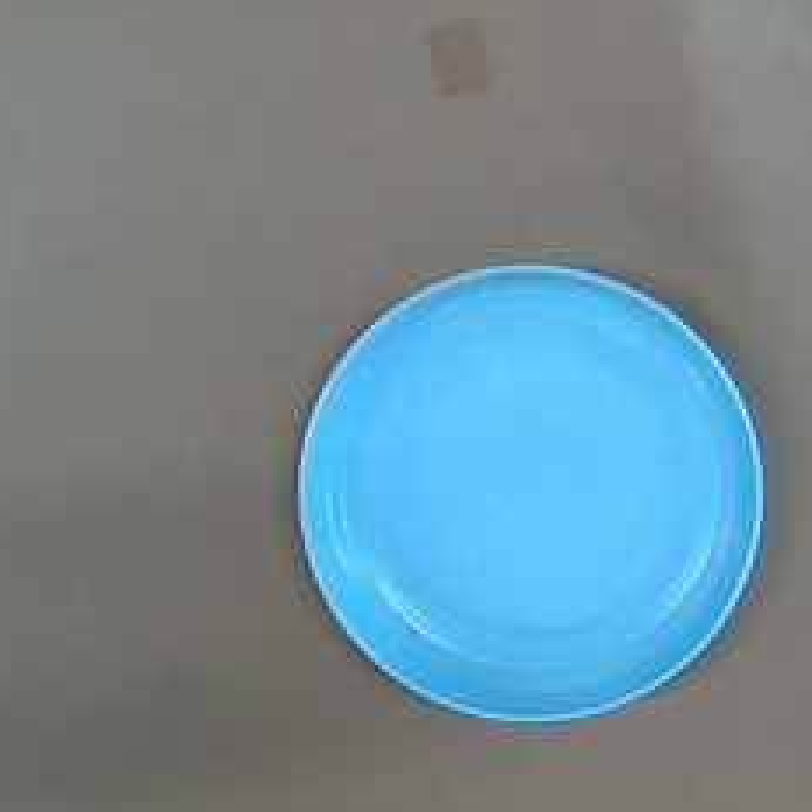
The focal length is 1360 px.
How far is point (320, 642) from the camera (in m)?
0.61
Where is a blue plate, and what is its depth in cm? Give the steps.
Location: (533, 460)
Endpoints: (299, 493), (761, 493)
Size in pixels = 761 − 299 = 462 px
True size ≈ 19.8 cm
Distance = focal length × true size ÷ size in pixels = 1360 × 19.8 ÷ 462 = 58.3 cm
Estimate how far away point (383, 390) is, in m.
0.59
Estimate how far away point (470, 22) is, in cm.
57.7
